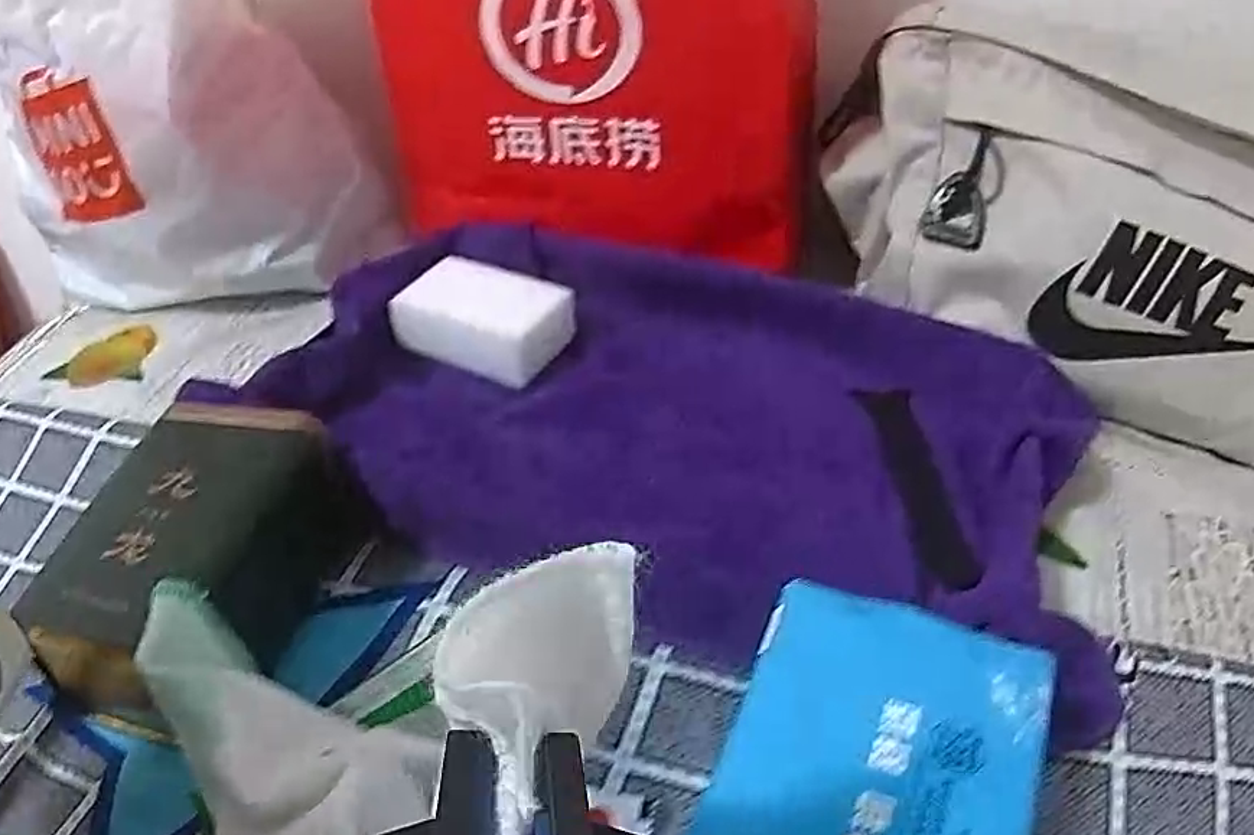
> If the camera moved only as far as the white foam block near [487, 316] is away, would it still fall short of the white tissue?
no
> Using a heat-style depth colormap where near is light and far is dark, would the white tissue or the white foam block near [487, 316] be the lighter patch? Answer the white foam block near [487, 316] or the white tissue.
the white tissue
